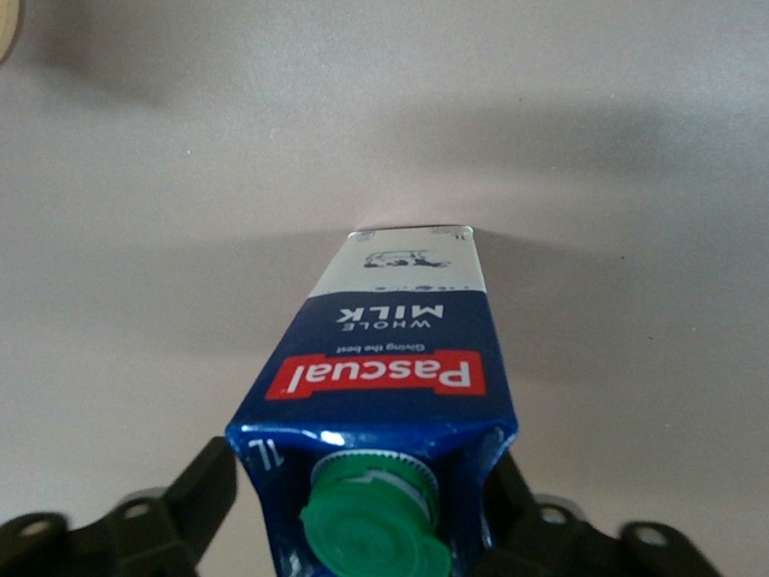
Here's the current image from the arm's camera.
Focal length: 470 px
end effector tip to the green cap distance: 6.5 cm.
